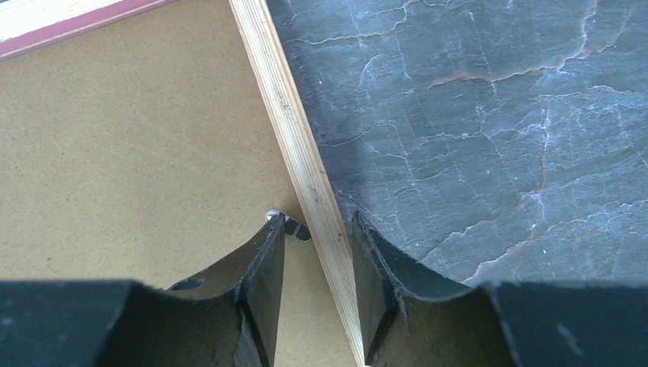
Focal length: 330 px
Please report the distance between the lens and the small metal clip at pixel <298, 231>.
=> 15.9 cm.
What side-to-side motion aligns the claw with the small metal clip at pixel <298, 231>?
=> 1.0 cm to the left.
